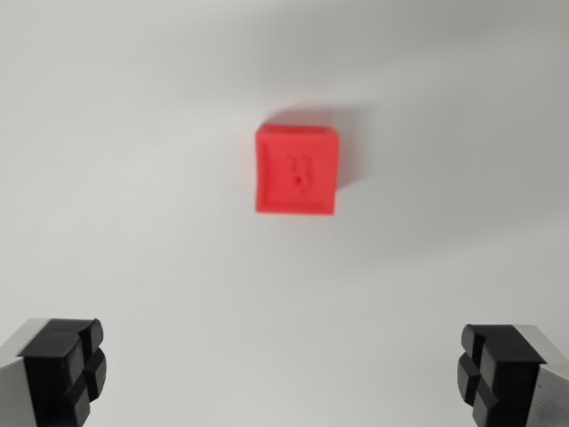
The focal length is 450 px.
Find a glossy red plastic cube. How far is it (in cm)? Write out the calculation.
Position in the image: (297, 156)
Edge pixels: (257, 168), (336, 171)
Apparent size = √((336 - 257)² + (171 - 168)²) = 79 px
Actual size ≈ 5.1 cm
Distance = focal length · actual size / apparent size = 450 · 5.1 / 79 = 29.1 cm
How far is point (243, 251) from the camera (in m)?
0.364
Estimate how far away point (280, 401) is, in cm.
40.5
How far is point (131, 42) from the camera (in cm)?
32.0
